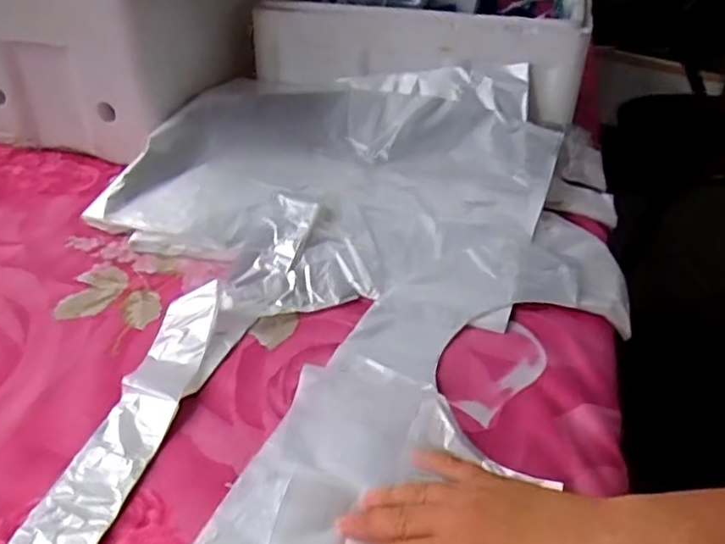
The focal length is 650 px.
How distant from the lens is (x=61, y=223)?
643mm

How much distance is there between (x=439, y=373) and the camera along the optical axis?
49.3 centimetres

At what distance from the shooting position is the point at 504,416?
1.521ft

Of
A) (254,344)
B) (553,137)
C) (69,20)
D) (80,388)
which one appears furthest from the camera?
(553,137)

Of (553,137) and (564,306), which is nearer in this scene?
(564,306)

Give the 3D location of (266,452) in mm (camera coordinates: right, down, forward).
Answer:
(-62, 117, 417)

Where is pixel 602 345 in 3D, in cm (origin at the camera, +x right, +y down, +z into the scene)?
(19.3, 5.9, 53.4)

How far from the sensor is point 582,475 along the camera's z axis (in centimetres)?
42.4

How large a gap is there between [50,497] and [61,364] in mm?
127

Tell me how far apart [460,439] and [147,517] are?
20.3cm

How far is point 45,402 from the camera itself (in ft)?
1.501

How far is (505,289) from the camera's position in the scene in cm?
56.0

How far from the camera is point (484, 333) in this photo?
533mm

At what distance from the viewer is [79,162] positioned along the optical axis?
2.471 ft

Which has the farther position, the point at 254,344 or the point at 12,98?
the point at 12,98

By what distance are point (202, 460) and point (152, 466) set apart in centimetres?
3.2

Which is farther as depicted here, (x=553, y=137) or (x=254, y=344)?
(x=553, y=137)

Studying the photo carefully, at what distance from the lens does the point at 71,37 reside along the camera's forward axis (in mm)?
665

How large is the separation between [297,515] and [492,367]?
19.6 centimetres

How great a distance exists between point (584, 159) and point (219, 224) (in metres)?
0.412

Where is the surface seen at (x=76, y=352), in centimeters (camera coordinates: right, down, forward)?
(-22.6, 6.4, 50.0)

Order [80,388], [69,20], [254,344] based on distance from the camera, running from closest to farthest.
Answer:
1. [80,388]
2. [254,344]
3. [69,20]

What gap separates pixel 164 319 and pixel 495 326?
27.1 centimetres
